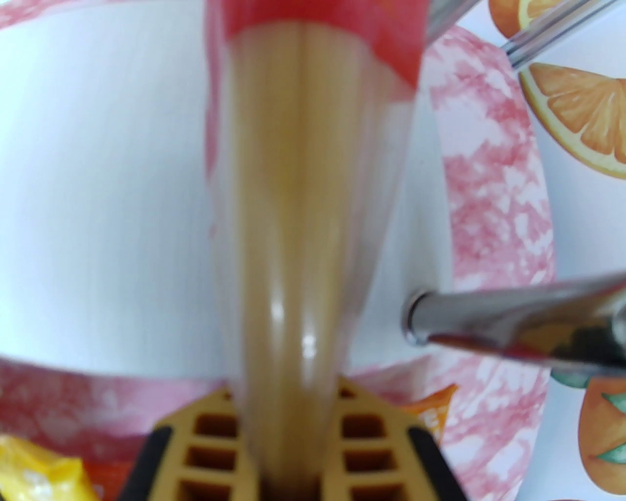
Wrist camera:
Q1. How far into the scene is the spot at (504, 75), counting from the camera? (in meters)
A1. 0.314 meters

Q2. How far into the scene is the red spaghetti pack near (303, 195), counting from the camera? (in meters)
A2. 0.048 meters

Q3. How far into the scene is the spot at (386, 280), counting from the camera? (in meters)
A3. 0.148 meters

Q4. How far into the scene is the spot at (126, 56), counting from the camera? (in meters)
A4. 0.127 meters

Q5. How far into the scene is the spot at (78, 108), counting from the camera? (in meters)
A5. 0.118 meters

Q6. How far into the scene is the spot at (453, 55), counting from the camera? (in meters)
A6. 0.285 meters

